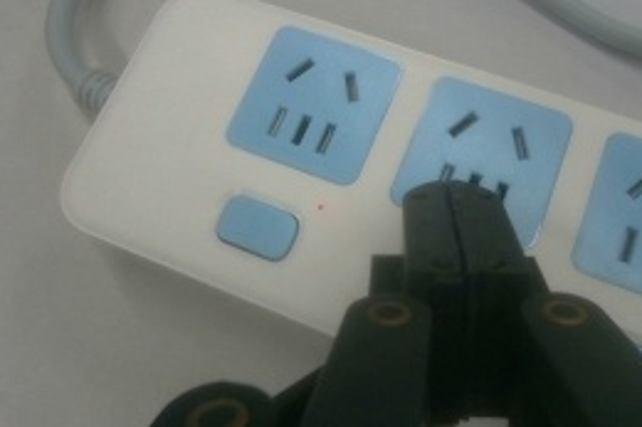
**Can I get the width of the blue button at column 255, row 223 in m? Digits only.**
0.01

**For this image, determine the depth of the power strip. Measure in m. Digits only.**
0.13

